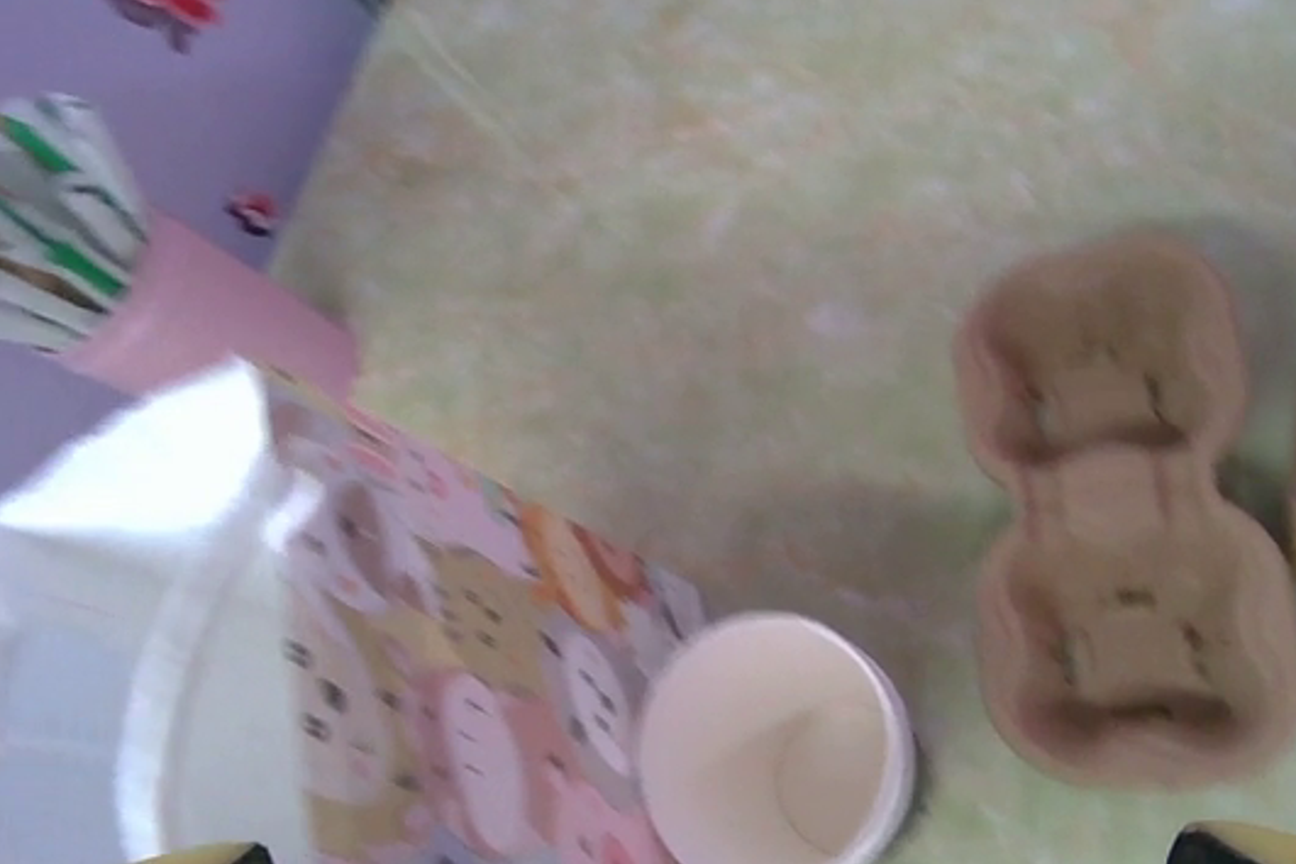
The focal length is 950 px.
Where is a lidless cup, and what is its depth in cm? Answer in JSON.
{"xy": [774, 752], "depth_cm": 40.0}
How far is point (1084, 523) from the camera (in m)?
0.356
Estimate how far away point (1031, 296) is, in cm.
39.9
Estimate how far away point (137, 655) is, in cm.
31.0
